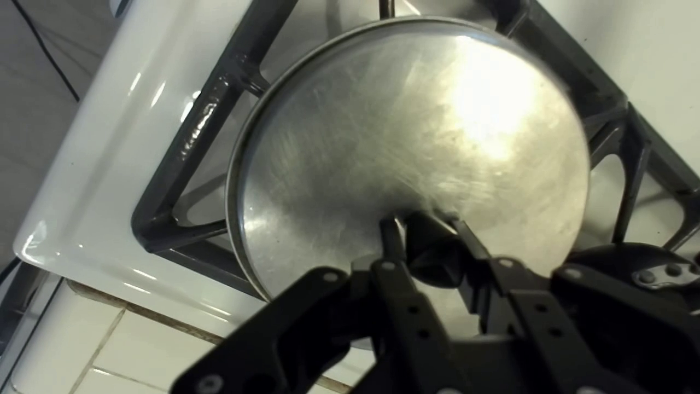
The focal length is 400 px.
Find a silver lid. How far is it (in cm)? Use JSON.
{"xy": [416, 119], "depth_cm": 15.0}
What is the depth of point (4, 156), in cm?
111.5
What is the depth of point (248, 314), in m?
0.299
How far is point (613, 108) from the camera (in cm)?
26.8
